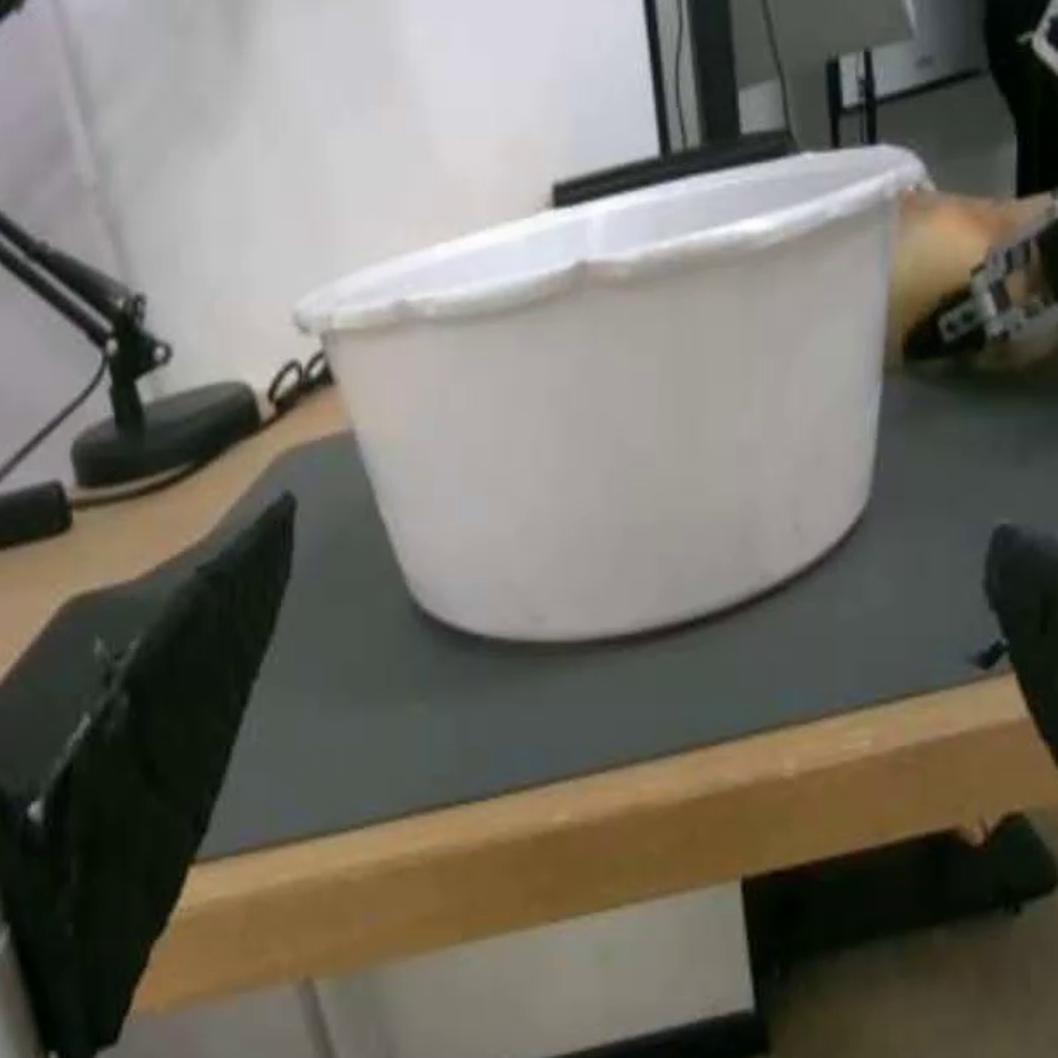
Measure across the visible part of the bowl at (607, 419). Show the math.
Physical span ~ 17.9 cm
Edge pixels: (374, 489), (884, 337)
Span in pixels = sqrt((884 - 374)**2 + (489 - 337)**2) = 532 px
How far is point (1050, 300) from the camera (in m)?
0.36
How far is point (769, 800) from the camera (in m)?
0.22
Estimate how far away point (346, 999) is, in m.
0.98
